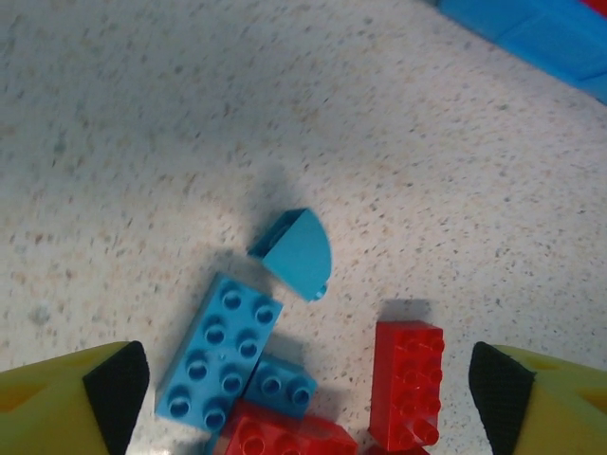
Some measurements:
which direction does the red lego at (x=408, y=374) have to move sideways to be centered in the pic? Left.
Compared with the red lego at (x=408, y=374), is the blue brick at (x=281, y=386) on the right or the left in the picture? Left.
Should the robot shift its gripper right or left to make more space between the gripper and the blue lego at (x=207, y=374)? Right.
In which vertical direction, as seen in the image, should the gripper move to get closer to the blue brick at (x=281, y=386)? Down.
